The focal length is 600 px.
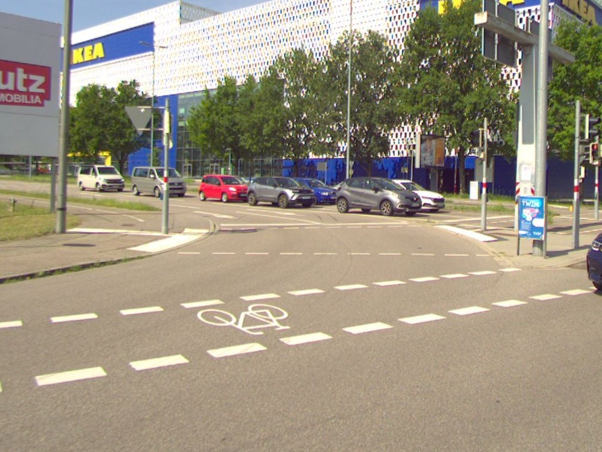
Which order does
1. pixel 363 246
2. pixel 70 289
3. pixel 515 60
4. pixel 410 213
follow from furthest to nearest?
pixel 410 213
pixel 515 60
pixel 363 246
pixel 70 289

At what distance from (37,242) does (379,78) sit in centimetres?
5143

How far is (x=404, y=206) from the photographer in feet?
79.4

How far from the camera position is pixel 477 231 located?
17.5 metres

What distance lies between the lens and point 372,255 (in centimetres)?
1229

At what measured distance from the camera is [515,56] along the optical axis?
18.0 m

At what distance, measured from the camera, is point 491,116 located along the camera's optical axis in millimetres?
50518

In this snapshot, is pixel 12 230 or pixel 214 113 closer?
pixel 12 230

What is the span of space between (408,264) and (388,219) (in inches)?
461

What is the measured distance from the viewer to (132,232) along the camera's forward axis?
15.8m

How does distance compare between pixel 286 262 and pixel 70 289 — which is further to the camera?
pixel 286 262

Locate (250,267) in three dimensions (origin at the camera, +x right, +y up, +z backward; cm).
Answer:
(-85, -68, -1048)

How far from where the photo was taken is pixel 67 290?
27.3 ft

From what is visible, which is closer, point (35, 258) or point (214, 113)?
point (35, 258)

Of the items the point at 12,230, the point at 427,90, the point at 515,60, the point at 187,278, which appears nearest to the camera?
the point at 187,278

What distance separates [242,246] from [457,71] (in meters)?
46.3

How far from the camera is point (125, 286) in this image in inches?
339

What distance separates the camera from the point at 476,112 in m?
51.4

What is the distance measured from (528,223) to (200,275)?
7.12m

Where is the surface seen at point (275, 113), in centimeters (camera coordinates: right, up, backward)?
(-286, 1254, -6892)

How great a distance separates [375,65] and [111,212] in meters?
45.1

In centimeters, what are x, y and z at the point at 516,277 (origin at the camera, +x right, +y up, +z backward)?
(349, -79, -952)

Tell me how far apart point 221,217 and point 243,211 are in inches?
166
